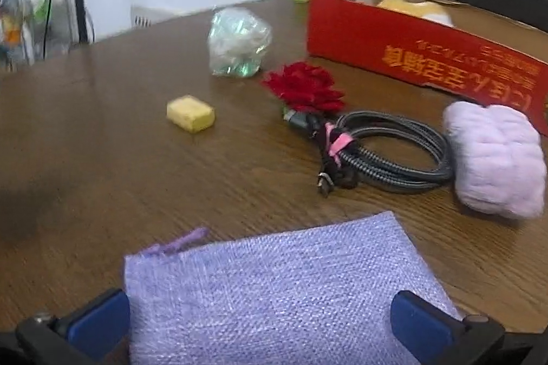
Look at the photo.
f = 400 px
The crumpled iridescent wrapper has a width of 5.7 centimetres.
Measured from the camera, the farther of the red fabric flower and the fluffy lilac cloth is the red fabric flower.
Comparing the flat purple pouch with the small yellow block, the nearer to the camera is the flat purple pouch.
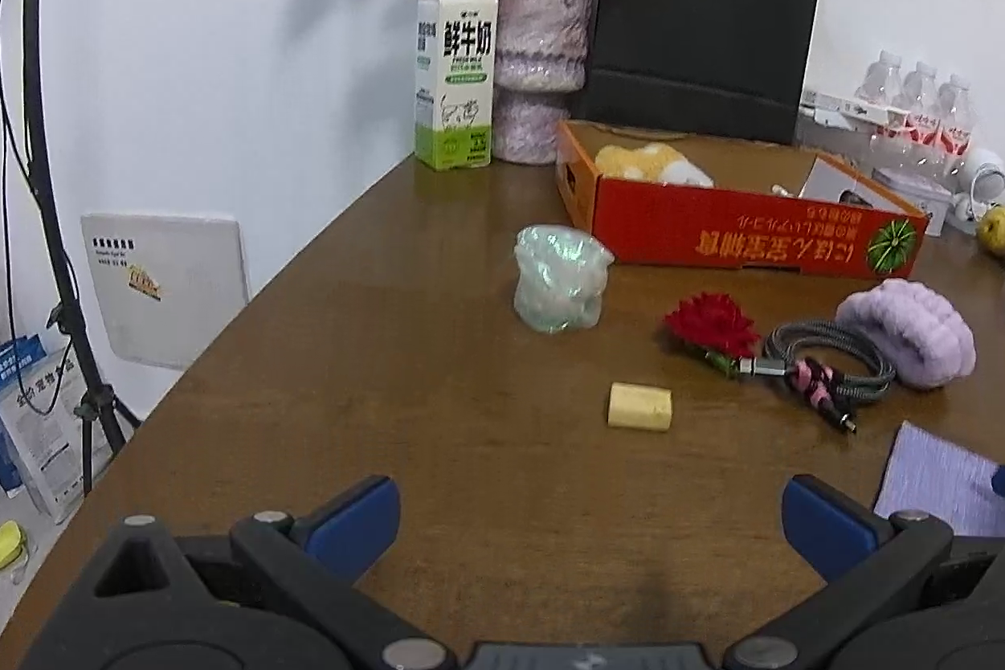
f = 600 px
Measured from the camera, the farther of the crumpled iridescent wrapper and the yellow plush toy is the yellow plush toy.
Comparing the red fabric flower with the black paper bag, the nearer to the camera is the red fabric flower.
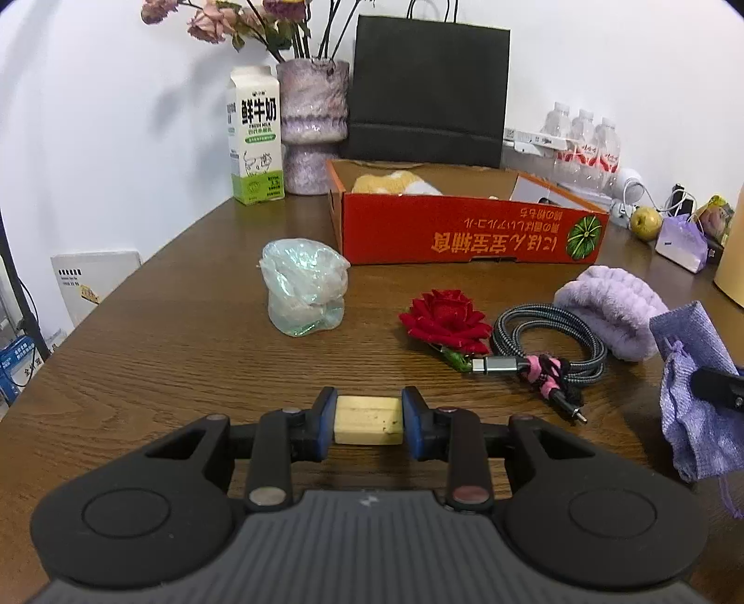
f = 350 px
Measured from the camera, the farther of the pale yellow block and the black paper bag at pixel (428, 93) is the black paper bag.
Comparing the milk carton with the red fabric rose, the nearer to the camera is the red fabric rose.
